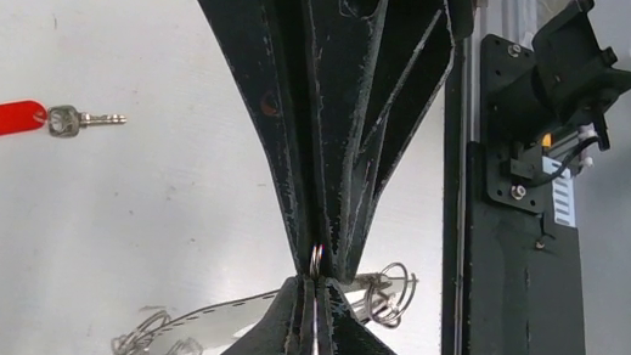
Input: to reach the small metal key at (66, 119) do the jaws go right?
Output: No
Input: How much does the wrist need to advance for the fingertips to be even with the small metal key at (66, 119)? Use centimeters. Leave out the unit.
Output: 21.9
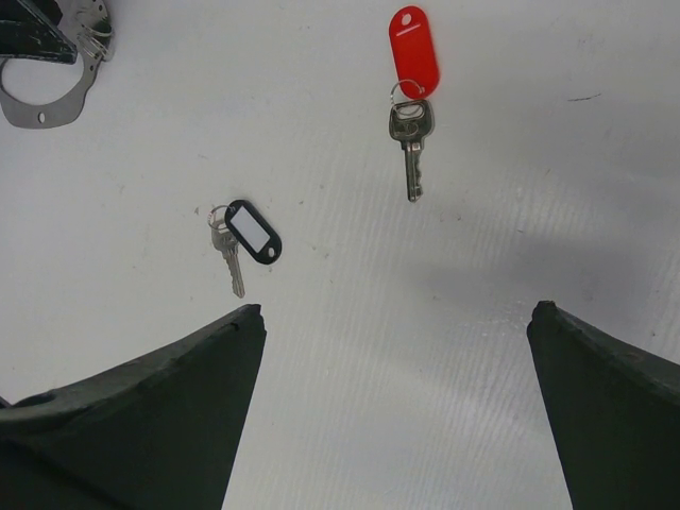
Input: How much does the wrist need to advance for the fingertips to be even with the red-tagged key at (410, 29)? Use centimeters. Leave out the unit.
Output: 16.3
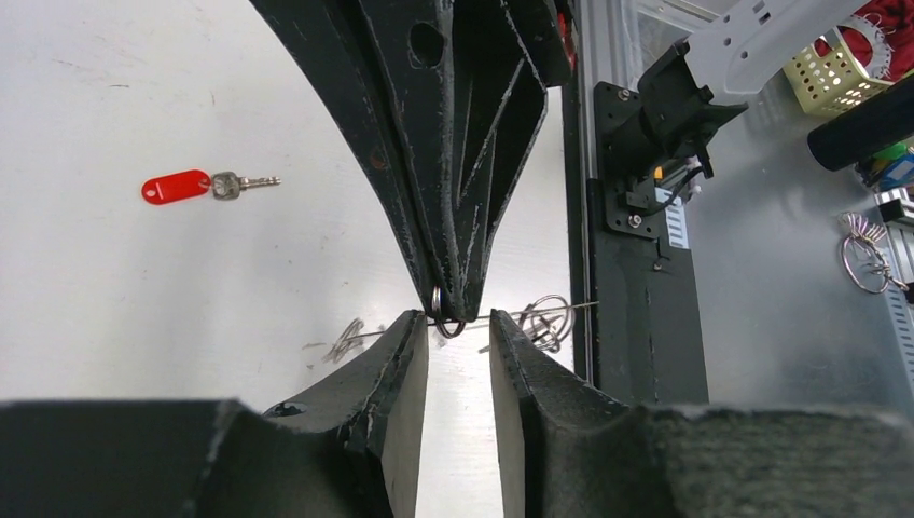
Input: How much does the wrist need to advance for the fingertips to be even with the red-headed key at (172, 188)? Use centimeters. Leave out the unit.
Output: 19.7
